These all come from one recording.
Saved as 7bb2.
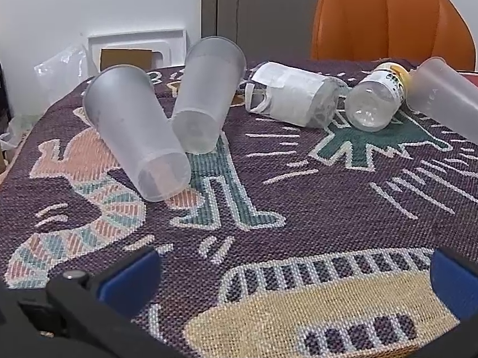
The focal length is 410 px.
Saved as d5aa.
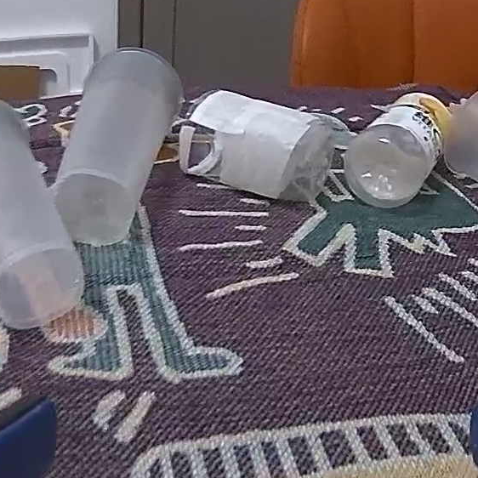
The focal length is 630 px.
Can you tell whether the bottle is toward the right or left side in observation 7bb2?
Right
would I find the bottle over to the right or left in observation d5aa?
Right
